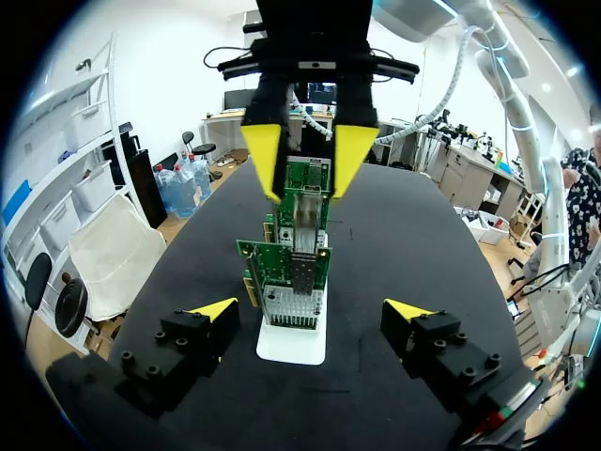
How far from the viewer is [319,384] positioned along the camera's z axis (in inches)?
6.69

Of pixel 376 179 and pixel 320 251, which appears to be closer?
pixel 320 251

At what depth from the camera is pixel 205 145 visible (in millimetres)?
2091

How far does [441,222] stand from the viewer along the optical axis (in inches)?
16.62

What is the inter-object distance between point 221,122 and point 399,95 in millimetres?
2787

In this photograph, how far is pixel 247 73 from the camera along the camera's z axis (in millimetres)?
106

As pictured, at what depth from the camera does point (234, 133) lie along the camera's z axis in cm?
293.6

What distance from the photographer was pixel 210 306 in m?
0.087

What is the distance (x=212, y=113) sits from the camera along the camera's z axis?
7.765 ft

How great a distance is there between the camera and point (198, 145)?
2.296 metres

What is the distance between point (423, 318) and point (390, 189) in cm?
51.9

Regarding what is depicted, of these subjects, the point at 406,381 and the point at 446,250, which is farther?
the point at 446,250

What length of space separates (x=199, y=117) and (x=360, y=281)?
294.4cm

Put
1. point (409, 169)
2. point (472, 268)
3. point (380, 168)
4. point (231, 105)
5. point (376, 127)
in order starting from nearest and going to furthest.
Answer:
point (376, 127) < point (472, 268) < point (380, 168) < point (409, 169) < point (231, 105)

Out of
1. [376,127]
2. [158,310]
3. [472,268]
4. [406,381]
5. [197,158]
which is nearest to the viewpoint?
[376,127]

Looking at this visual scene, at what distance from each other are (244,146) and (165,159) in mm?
1568

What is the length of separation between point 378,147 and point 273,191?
9.432 feet

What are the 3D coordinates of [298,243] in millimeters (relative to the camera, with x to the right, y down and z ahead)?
(-7, 8, 116)

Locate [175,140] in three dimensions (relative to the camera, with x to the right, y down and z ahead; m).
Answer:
(-1.651, -1.097, 1.830)

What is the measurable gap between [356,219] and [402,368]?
0.302 metres

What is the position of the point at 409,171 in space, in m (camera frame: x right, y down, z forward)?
(0.381, -0.222, 0.659)

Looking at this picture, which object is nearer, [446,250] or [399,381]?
[399,381]

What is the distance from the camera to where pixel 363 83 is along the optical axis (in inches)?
3.70
